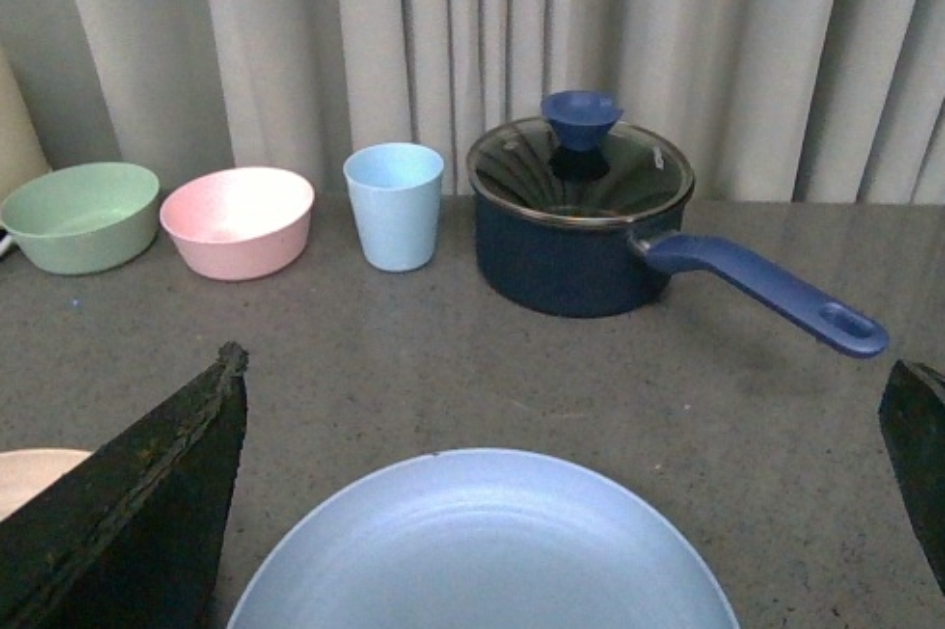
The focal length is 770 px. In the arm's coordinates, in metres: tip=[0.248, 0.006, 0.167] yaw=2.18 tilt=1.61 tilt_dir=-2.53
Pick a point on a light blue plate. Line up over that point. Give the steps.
Light blue plate: at (485, 558)
Going straight down, the gripper lands: below the image
Error right in the image ~ -0.021 m
Error up in the image ~ 0.177 m
Image right, in the arm's axes = (cos(yaw), sin(yaw)) = (cos(2.18), sin(2.18)) = (-0.572, 0.820)
Image up, in the arm's axes = (-sin(yaw), cos(yaw)) = (-0.820, -0.572)
Move = error right * image right + error up * image up = -0.021 * (-0.572, 0.820) + 0.177 * (-0.820, -0.572) = (-0.133, -0.118) m
New position = tip + move = (0.248, 0.006) + (-0.133, -0.118) = (0.115, -0.112) m
Length of the move = sqrt((-0.133)**2 + (-0.118)**2) = 0.178 m
Lined up before the move (within 0.02 m)? 0.178 >= 0.02, so no
